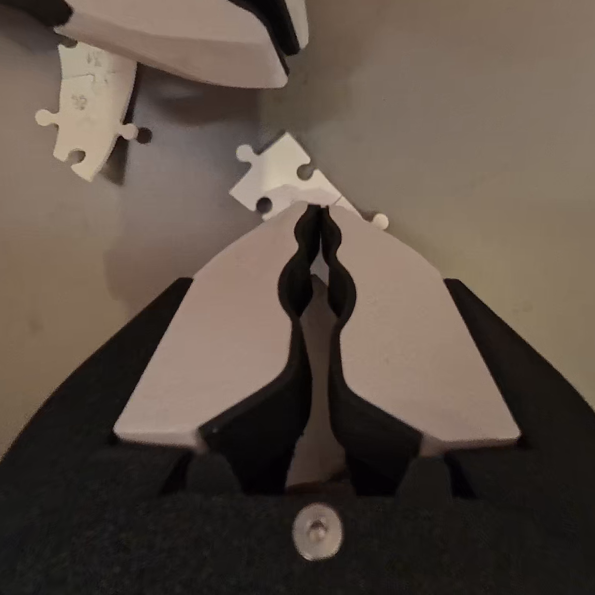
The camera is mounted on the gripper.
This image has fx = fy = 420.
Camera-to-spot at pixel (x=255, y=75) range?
10.0 cm
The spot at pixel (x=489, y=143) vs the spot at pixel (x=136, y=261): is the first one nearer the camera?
yes
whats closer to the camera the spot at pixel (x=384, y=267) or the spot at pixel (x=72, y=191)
the spot at pixel (x=384, y=267)
